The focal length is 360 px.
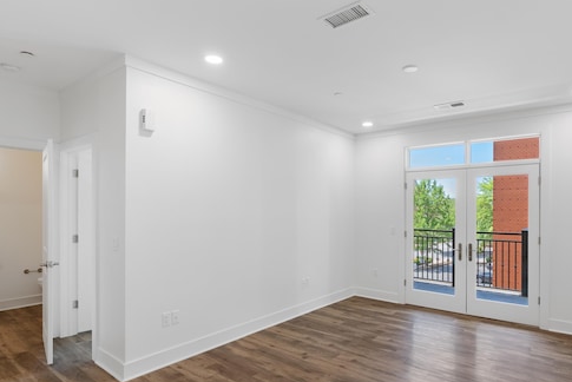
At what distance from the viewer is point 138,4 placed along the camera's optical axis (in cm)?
244

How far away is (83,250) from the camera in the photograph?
431 cm

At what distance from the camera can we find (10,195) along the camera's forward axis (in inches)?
215

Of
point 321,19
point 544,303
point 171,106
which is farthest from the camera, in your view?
point 544,303

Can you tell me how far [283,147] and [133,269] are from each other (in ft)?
7.94

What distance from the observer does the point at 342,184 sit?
588 centimetres

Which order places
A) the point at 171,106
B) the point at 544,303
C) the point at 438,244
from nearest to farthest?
the point at 171,106
the point at 544,303
the point at 438,244

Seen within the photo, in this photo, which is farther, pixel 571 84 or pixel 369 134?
pixel 369 134

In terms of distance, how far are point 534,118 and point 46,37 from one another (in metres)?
5.18

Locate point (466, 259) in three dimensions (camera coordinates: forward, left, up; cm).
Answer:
(493, -252, -97)

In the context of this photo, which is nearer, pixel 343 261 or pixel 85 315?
pixel 85 315

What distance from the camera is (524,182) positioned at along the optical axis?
455 centimetres

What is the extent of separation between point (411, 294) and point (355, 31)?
4111 mm

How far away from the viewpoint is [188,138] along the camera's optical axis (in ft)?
12.1

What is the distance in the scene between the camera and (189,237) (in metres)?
3.63

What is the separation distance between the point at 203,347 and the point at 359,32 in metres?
3.23

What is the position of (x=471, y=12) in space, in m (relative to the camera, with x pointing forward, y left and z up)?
(2.42, -1.21, 1.16)

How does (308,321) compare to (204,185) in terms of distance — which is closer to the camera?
(204,185)

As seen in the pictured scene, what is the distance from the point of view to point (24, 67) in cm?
351

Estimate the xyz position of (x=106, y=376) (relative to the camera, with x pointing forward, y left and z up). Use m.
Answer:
(3.14, 1.56, -1.62)

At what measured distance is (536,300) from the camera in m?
4.35

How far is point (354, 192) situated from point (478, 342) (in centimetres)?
299

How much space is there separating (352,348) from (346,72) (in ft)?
9.16
